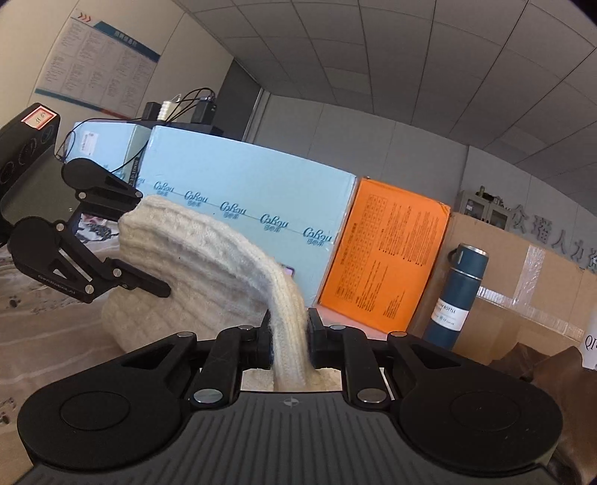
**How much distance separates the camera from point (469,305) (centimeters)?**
40.1

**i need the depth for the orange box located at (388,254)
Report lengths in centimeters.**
53.3

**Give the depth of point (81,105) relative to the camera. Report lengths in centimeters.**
167.3

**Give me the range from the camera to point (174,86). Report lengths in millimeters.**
2525

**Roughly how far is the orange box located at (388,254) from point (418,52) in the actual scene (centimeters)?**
245.4

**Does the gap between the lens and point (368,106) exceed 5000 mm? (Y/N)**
N

